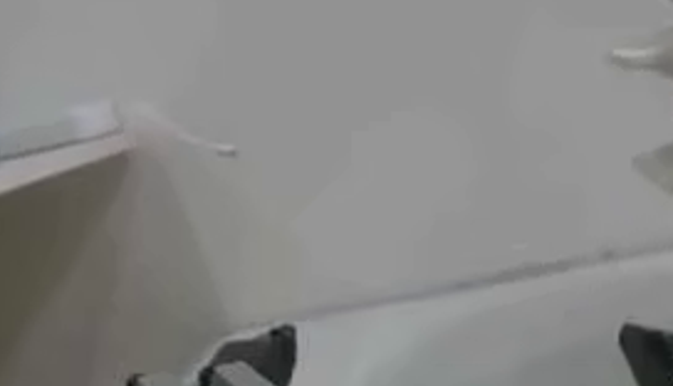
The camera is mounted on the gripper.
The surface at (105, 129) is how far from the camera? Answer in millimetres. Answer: It's about 758 millimetres away.
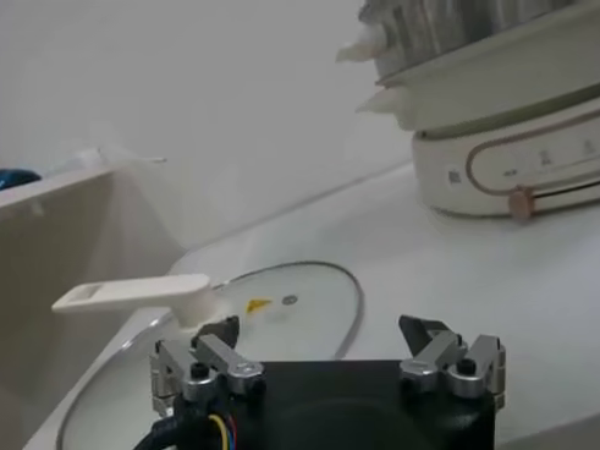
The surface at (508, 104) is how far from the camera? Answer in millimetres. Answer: It's about 315 millimetres away.
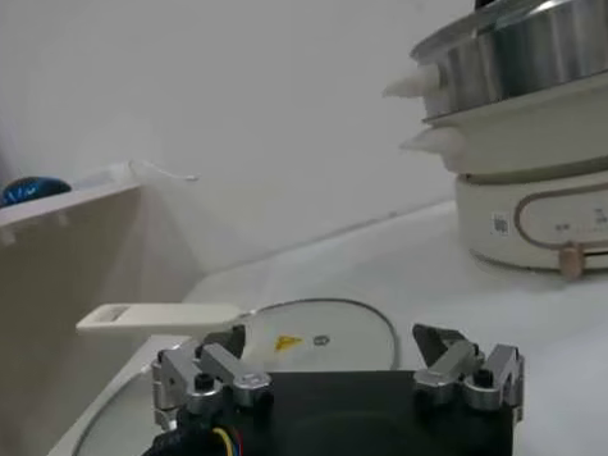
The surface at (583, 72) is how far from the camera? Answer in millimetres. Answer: It's about 289 millimetres away.
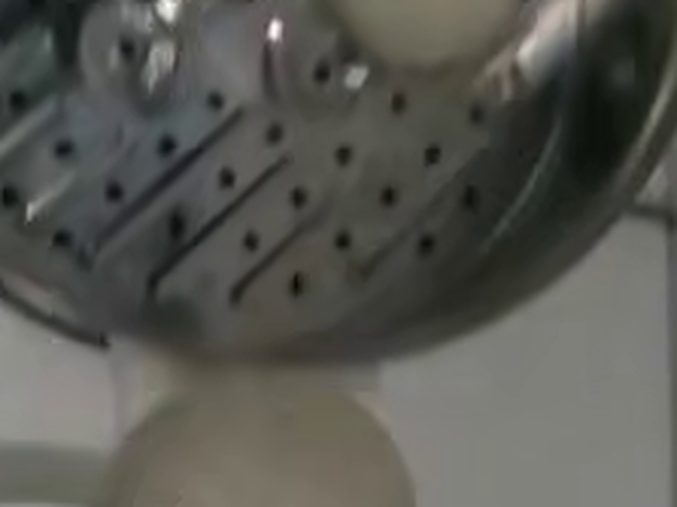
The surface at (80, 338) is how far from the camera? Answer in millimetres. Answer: It's about 474 millimetres away.
